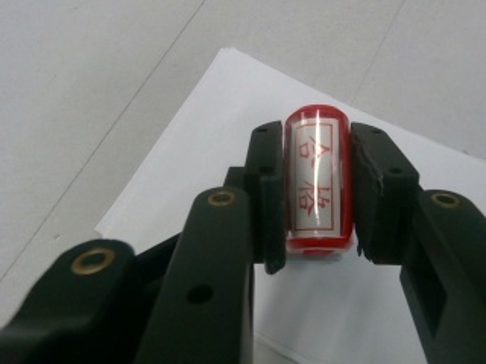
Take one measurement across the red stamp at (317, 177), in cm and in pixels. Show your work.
True size ≈ 4.9 cm
Endpoints: (316, 105), (320, 253)
Size in pixels = √((320 - 316)² + (253 - 105)²) = 148 px
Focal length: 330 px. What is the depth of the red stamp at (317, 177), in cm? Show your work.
Distance from the camera = focal length × true size / size in pixels = 330 × 4.9 / 148 = 10.9 cm
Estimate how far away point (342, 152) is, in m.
0.108
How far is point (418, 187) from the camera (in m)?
0.084
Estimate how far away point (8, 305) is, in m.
0.126
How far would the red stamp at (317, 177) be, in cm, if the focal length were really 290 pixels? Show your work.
Distance from the camera = focal length × true size / size in pixels = 290 × 4.9 / 148 = 9.6 cm
